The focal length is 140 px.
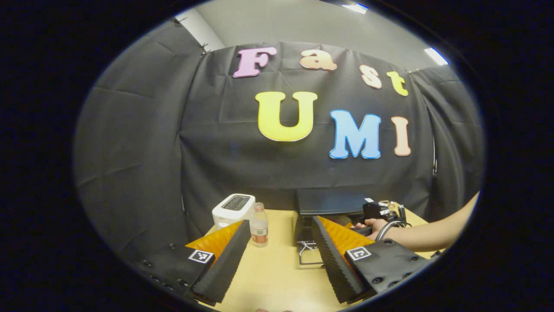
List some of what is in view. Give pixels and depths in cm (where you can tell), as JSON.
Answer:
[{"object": "black electric oven", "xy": [331, 203], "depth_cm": 48.8}, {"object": "wooden table", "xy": [277, 277]}, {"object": "small water bottle", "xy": [259, 225]}, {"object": "white toaster", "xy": [232, 209], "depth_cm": 47.9}]

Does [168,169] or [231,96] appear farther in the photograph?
[231,96]

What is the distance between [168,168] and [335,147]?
0.97 metres

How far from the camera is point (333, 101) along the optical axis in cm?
71.7

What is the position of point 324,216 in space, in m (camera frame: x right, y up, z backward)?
(0.159, -0.216, -0.409)

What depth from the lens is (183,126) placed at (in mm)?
739

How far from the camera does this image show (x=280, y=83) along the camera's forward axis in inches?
28.59

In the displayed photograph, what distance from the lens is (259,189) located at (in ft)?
2.60

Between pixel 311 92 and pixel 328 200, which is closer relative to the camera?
pixel 328 200

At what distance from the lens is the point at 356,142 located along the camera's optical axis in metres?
0.72

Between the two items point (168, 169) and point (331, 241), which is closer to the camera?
point (331, 241)

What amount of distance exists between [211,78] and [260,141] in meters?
0.63

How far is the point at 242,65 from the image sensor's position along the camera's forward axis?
0.72 m

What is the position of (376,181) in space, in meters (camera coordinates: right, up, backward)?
(0.648, -0.159, -0.717)

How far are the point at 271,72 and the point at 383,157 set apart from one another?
0.95 meters

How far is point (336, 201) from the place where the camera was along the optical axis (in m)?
0.50

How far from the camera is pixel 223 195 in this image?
2.684 feet

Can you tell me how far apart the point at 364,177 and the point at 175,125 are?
3.973 feet
